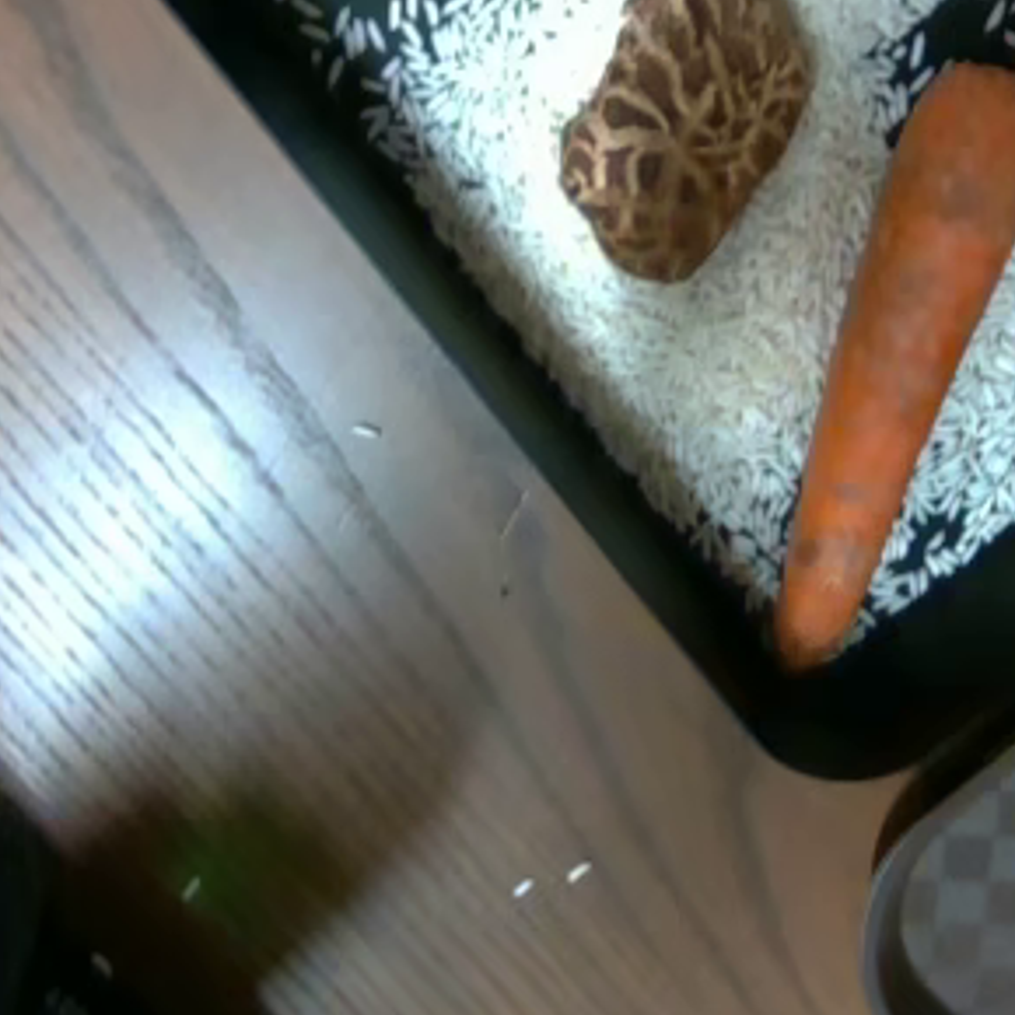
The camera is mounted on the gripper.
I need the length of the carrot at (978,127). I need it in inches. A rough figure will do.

5 in

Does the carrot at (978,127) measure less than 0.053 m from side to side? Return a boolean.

true

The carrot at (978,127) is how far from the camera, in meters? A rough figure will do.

0.22 m

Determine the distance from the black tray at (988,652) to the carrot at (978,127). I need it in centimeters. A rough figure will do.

12 cm

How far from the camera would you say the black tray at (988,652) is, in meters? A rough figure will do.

0.26 m

